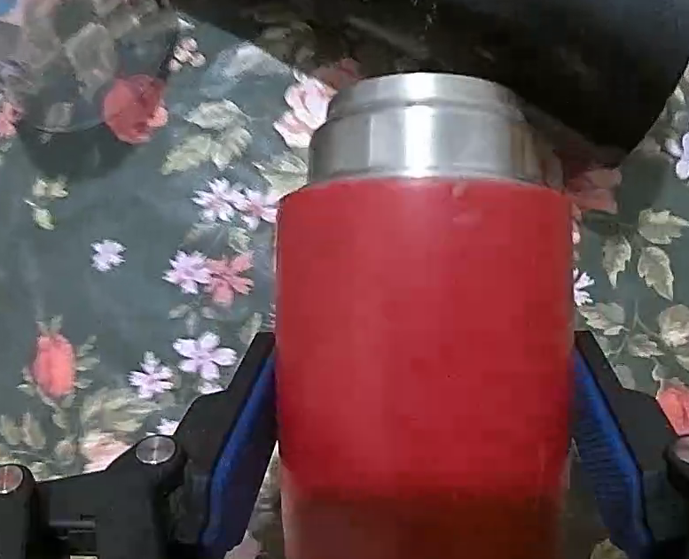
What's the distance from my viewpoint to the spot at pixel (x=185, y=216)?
6.4 inches
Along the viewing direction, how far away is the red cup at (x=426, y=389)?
3.2 inches
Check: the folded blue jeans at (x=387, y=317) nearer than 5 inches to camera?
I can't tell, because I don't see any folded blue jeans.
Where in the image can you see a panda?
No panda in view, so I can't say.
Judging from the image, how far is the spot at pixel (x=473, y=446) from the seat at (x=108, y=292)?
This photo doesn't show any seat.
